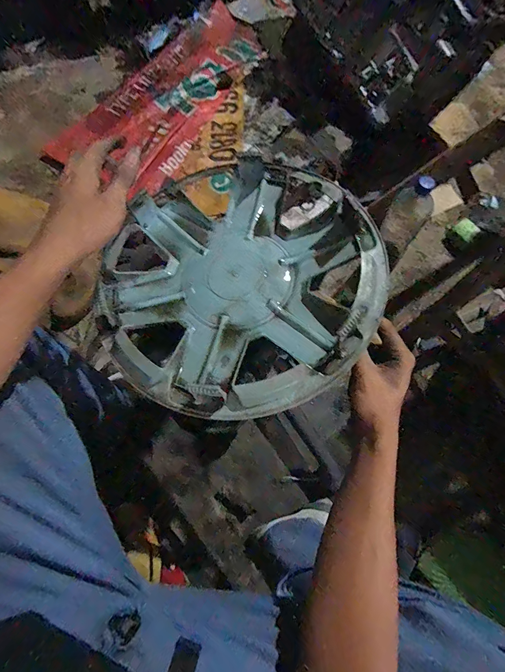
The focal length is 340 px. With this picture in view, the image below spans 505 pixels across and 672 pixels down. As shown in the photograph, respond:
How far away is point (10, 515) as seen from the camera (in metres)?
0.367

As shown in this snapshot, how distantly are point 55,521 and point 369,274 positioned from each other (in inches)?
17.92

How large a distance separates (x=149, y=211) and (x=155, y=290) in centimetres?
11.3

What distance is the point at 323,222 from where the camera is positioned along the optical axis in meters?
0.441

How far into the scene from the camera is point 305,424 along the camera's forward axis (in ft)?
2.582

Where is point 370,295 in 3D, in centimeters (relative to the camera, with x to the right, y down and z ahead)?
(13.1, -4.5, 37.4)

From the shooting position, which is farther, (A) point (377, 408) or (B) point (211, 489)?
(B) point (211, 489)

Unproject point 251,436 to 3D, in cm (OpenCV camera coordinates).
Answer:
(-0.2, 23.9, 79.7)

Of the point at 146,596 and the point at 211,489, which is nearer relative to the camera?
the point at 146,596

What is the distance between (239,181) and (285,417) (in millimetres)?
531

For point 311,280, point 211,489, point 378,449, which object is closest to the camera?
point 378,449

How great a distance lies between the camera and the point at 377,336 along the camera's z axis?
0.383 metres

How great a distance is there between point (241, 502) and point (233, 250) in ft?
1.840

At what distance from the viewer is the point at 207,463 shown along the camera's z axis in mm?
773

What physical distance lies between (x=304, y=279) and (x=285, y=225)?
86mm

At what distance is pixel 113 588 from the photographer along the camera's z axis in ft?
1.268

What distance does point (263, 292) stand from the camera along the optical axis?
42.1cm

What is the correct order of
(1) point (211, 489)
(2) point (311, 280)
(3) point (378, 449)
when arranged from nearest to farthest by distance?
(3) point (378, 449) → (2) point (311, 280) → (1) point (211, 489)

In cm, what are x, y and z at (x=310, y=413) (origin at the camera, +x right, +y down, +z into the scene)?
(13.5, 18.2, 79.1)

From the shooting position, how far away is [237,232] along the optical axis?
46.4 centimetres

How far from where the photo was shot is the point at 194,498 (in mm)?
742

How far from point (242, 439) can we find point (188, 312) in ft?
1.519

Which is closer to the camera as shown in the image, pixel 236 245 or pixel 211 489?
pixel 236 245
